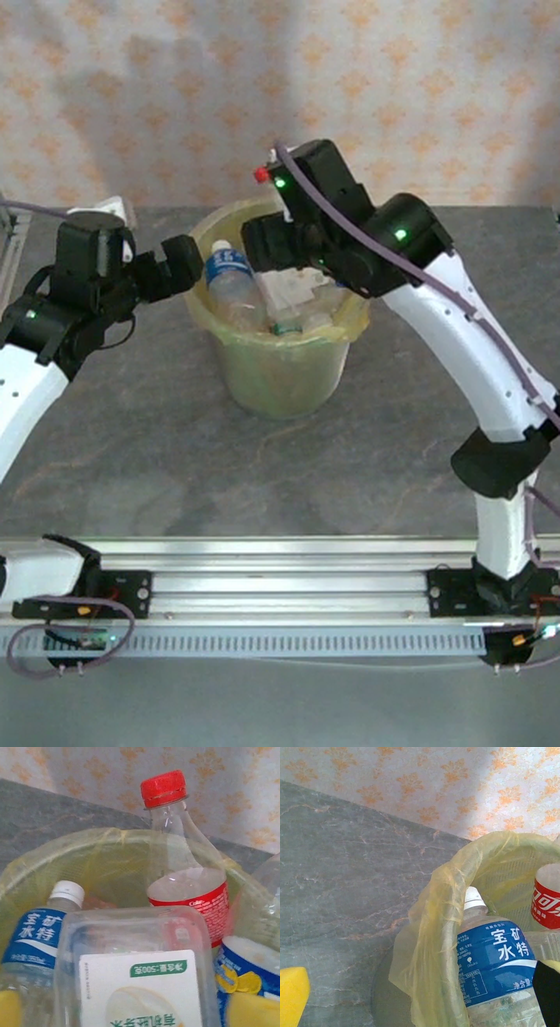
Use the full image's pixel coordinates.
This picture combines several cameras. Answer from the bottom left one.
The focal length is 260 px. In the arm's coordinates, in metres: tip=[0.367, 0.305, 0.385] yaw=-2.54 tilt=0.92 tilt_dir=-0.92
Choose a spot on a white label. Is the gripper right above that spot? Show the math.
White label: at (138, 995)
Going straight down, the gripper lands at: (130, 1012)
Gap right in the image ≈ 0.004 m
Gap up in the image ≈ 0.008 m
Image right, in the arm's axes = (cos(yaw), sin(yaw)) = (cos(-2.54), sin(-2.54)) = (-0.824, -0.566)
Image up, in the arm's axes = (-sin(yaw), cos(yaw)) = (0.566, -0.824)
Move = gap right · image right + gap up · image up = 0.004 · (-0.824, -0.566) + 0.008 · (0.566, -0.824) = (0.001, -0.009) m
Goal = tip + move = (0.367, 0.305) + (0.001, -0.009) = (0.368, 0.296) m
Length of the move = √(0.001² + (-0.009)²) = 0.009 m
Lined up (within 0.02 m)? 0.009 < 0.02, so yes
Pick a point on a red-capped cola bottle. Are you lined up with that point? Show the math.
Red-capped cola bottle: at (188, 891)
Going straight down, the gripper lands at: (130, 1012)
Gap right in the image ≈ 0.040 m
Gap up in the image ≈ 0.080 m
Image right, in the arm's axes = (cos(yaw), sin(yaw)) = (cos(-2.54), sin(-2.54)) = (-0.824, -0.566)
Image up, in the arm's axes = (-sin(yaw), cos(yaw)) = (0.566, -0.824)
Move = gap right · image right + gap up · image up = 0.040 · (-0.824, -0.566) + 0.080 · (0.566, -0.824) = (0.012, -0.089) m
Goal = tip + move = (0.367, 0.305) + (0.012, -0.089) = (0.379, 0.216) m
Length of the move = √(0.012² + (-0.089)²) = 0.090 m
Lined up (within 0.02 m)? 0.090 ≥ 0.02, so no
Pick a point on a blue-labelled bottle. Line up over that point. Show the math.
Blue-labelled bottle: at (37, 938)
Going straight down, the gripper lands at: (130, 1012)
Gap right in the image ≈ -0.071 m
Gap up in the image ≈ 0.054 m
Image right, in the arm's axes = (cos(yaw), sin(yaw)) = (cos(-2.54), sin(-2.54)) = (-0.824, -0.566)
Image up, in the arm's axes = (-sin(yaw), cos(yaw)) = (0.566, -0.824)
Move = gap right · image right + gap up · image up = -0.071 · (-0.824, -0.566) + 0.054 · (0.566, -0.824) = (0.089, -0.004) m
Goal = tip + move = (0.367, 0.305) + (0.089, -0.004) = (0.456, 0.301) m
Length of the move = √(0.089² + (-0.004)²) = 0.089 m
Lined up before the move (within 0.02 m)? 0.089 ≥ 0.02, so no
